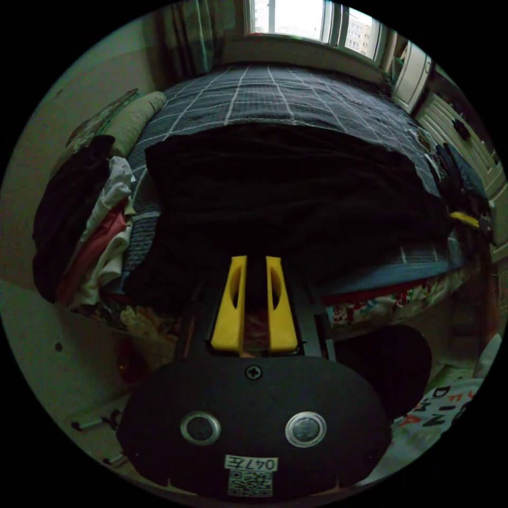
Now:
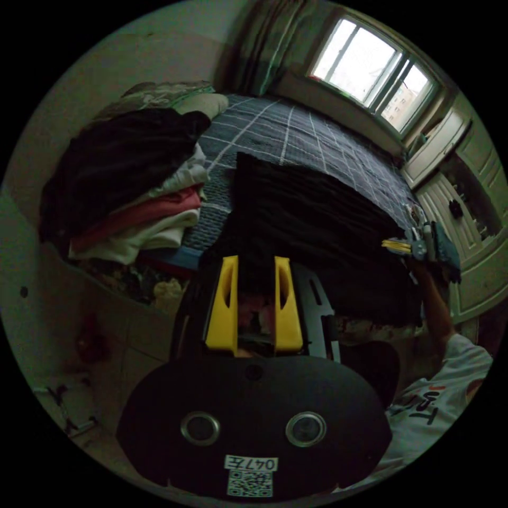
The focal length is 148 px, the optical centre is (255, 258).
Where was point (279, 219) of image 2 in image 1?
[205, 199]
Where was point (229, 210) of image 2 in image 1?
[159, 213]
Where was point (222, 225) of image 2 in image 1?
[154, 234]
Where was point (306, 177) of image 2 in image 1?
[256, 127]
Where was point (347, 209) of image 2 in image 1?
[327, 146]
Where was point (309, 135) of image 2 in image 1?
[266, 85]
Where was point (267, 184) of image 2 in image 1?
[189, 161]
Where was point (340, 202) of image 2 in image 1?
[313, 140]
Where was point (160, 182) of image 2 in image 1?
[85, 225]
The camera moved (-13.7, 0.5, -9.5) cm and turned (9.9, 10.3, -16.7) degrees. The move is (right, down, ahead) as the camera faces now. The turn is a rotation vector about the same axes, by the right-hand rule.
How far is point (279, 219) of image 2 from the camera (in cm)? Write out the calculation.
In image 1: (205, 199)
Lens distortion: small
Without the rotation = (205, 199) rotated by (-9.9, -10.3, 16.7) degrees = (194, 208)
Parallax in x = 194 - 279 = -85 px
Pixels from centre = 194 - 255 = -61 px
Depth = (focal length * move right - pixels from centre * move ahead) / parallax = (148 * (-13.7) - (-61) * (-9.5)) / (-85) = (-2027.6 - 579.5) / (-85) = -2607.1 / (-85) = 30.7 cm
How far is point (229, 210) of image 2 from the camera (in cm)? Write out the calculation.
In image 1: (159, 213)
Lens distortion: too large to triangulate
Depth by eye ≈ 31.4 cm
